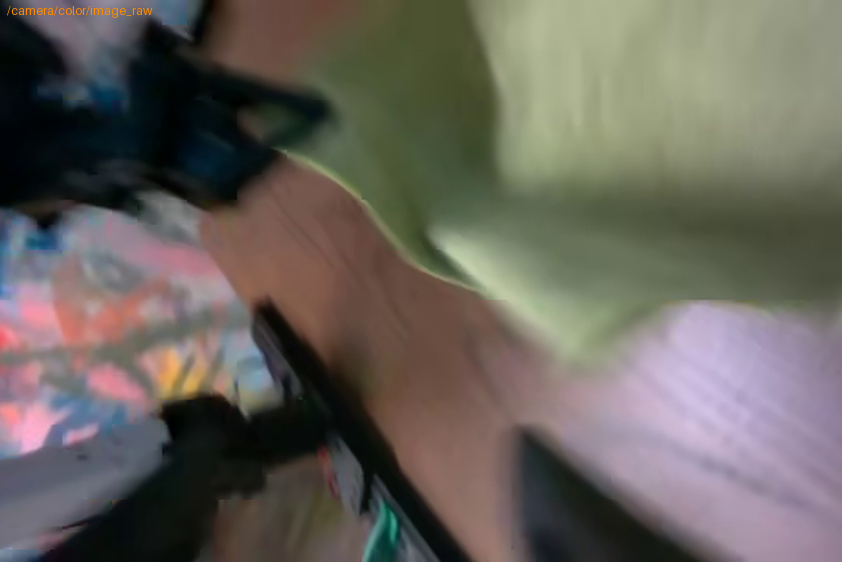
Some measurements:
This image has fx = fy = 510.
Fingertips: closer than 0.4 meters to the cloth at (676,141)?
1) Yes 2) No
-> 1) Yes
